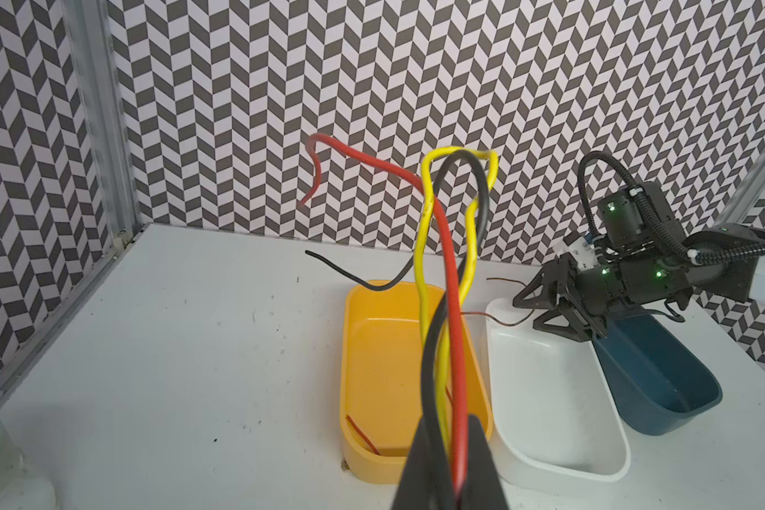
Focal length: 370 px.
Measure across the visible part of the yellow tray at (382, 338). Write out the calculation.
Actual size ≈ 25.6 cm
Edges: (379, 483), (381, 292)
Size in the image = √((381 - 379)² + (483 - 292)²) = 191 px
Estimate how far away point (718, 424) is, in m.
0.582
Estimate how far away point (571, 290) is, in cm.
47.4
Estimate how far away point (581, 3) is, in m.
0.605
